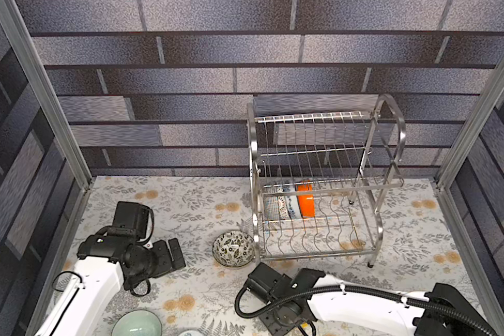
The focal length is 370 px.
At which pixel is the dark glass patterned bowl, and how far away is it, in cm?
(272, 203), 100.6 cm
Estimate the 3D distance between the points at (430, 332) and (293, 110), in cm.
76.8
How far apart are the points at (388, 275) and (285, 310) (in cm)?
48.5
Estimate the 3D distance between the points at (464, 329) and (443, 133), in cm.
81.1
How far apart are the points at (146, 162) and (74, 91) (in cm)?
29.6
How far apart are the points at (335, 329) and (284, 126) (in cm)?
60.1
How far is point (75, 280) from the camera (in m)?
0.53
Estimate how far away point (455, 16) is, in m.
0.89
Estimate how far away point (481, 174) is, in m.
1.09
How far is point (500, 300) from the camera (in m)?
1.01
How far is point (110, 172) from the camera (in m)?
1.26
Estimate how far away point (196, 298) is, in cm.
97.0
